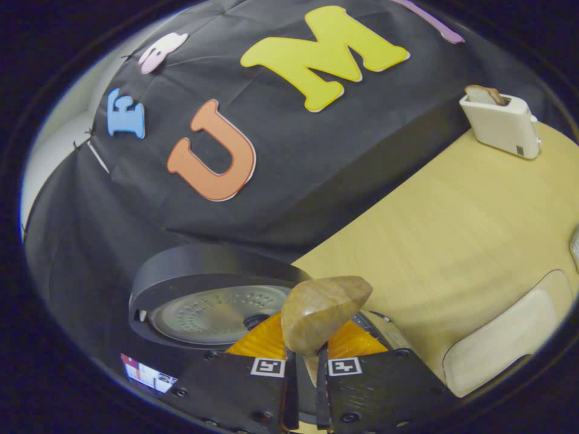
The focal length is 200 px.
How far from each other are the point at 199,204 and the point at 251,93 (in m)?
0.46

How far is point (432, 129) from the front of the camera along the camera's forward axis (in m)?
0.42

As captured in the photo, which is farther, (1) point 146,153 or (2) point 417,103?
(1) point 146,153

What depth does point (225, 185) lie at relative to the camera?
61.2cm

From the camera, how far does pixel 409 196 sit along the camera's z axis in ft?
1.67

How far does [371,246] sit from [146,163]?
839 millimetres

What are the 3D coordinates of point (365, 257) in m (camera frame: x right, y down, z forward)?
(0.206, 0.119, 0.499)

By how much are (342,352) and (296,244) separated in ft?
2.29

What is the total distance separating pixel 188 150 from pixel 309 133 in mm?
382

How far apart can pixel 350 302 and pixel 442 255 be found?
1.318ft

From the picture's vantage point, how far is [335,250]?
2.003ft

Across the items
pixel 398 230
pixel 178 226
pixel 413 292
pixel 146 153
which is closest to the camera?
pixel 413 292

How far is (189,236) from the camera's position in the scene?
2.521 feet

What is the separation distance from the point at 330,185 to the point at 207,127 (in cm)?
42.7

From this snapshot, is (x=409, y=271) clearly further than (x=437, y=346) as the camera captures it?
Yes

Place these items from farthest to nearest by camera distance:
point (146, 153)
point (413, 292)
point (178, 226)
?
point (178, 226)
point (146, 153)
point (413, 292)

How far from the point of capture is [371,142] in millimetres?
481

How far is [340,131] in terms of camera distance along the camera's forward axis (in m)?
0.48

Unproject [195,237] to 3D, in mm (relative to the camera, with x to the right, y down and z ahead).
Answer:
(-400, 90, 771)

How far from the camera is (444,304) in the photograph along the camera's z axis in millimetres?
256

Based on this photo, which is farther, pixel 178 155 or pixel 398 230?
pixel 178 155

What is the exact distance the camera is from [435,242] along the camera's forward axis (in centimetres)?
36.3

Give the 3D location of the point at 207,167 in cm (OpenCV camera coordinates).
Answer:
(-26.3, -18.5, 58.9)
